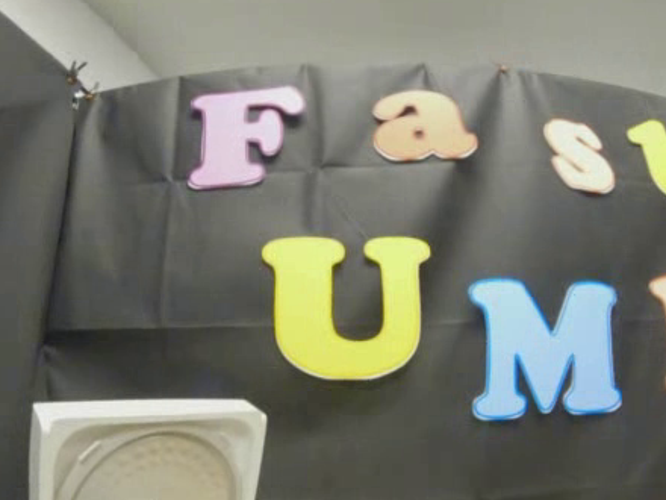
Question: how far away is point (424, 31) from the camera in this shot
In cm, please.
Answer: roughly 236.6 cm

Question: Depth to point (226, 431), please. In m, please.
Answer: roughly 0.448 m

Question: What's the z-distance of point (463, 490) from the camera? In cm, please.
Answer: roughly 83.1 cm

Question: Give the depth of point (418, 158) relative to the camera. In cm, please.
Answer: roughly 114.8 cm

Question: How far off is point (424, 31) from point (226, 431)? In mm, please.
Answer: roughly 2567 mm

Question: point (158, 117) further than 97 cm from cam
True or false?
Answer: true

